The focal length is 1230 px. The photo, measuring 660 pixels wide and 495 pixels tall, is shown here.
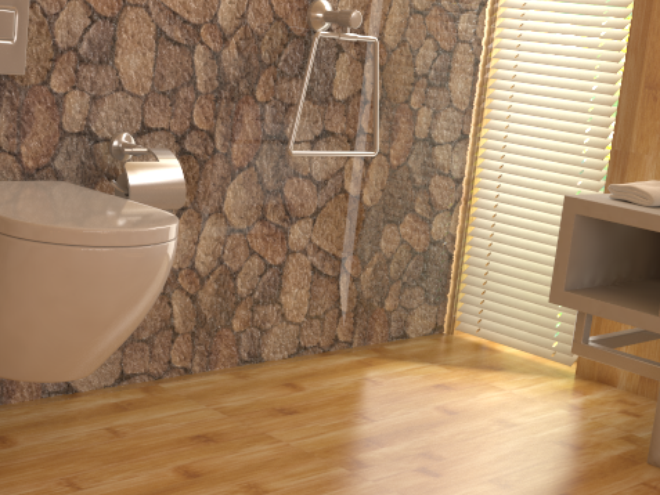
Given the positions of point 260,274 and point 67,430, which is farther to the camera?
point 260,274

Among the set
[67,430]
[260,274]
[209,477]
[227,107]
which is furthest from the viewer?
[260,274]

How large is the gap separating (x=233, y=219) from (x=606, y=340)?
98 centimetres

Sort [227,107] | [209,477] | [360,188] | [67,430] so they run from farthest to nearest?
[360,188] > [227,107] > [67,430] > [209,477]

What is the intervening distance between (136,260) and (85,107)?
0.60 meters

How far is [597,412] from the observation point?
10.4 ft

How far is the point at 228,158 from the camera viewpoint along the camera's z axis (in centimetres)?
301

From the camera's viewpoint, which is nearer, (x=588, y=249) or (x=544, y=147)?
(x=588, y=249)

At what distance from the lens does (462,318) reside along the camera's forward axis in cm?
381

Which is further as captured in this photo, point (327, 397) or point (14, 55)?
point (327, 397)

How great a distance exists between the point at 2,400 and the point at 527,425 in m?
1.25

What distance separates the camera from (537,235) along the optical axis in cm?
361

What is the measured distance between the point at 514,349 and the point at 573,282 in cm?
79

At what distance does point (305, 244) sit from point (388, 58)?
1.84 feet

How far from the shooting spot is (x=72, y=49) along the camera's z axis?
8.62 feet

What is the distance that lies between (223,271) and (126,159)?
0.44 m

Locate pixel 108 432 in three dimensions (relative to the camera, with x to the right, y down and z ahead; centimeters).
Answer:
(-48, 40, 263)

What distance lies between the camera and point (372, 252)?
3477 mm

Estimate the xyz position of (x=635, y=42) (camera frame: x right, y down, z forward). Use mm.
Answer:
(832, -559, 3347)

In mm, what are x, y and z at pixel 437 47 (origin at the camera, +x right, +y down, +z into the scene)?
(307, -568, 3496)

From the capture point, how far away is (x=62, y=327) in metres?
2.23

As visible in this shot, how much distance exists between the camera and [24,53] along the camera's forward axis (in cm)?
253

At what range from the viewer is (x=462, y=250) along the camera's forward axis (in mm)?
3781
